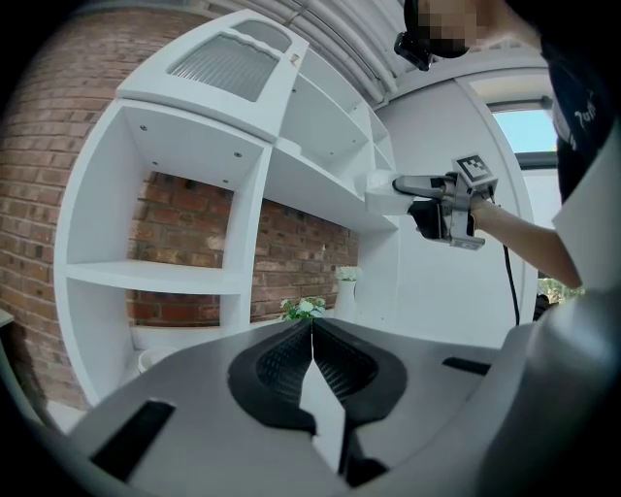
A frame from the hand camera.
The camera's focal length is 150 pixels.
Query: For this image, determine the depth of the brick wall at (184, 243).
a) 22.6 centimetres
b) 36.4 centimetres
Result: b
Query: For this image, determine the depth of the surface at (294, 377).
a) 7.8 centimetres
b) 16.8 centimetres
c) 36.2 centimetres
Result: a
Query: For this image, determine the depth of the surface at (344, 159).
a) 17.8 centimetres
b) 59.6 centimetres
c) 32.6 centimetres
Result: b
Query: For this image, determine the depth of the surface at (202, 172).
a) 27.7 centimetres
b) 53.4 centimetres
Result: a
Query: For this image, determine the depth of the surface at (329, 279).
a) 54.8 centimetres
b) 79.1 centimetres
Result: b
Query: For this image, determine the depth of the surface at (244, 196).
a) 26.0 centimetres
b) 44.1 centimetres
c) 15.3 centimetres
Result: a
